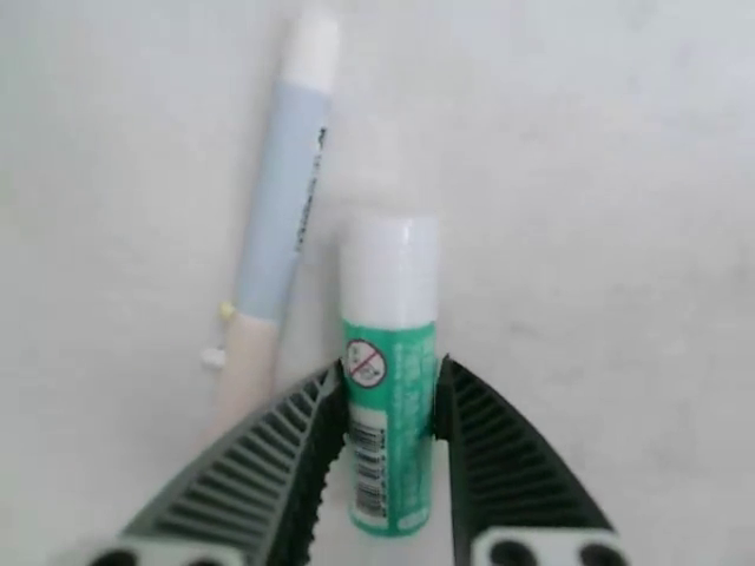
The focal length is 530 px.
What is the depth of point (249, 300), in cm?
12.9
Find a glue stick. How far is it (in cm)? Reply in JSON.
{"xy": [389, 250], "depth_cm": 10.8}
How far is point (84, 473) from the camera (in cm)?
15.2
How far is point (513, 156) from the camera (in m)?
0.12
